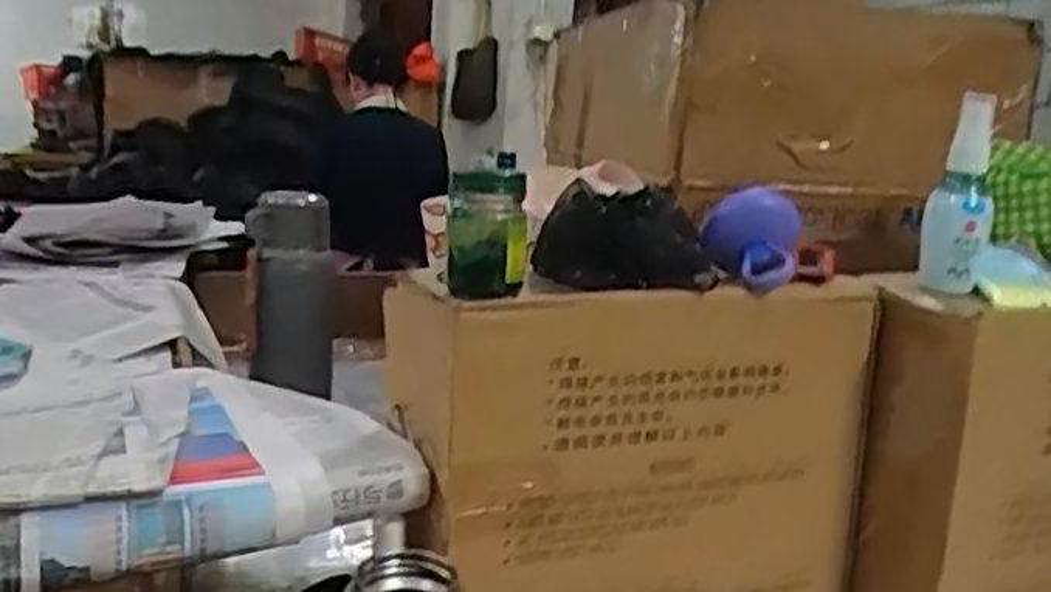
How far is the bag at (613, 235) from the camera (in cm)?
56.8
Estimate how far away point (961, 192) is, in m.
0.59
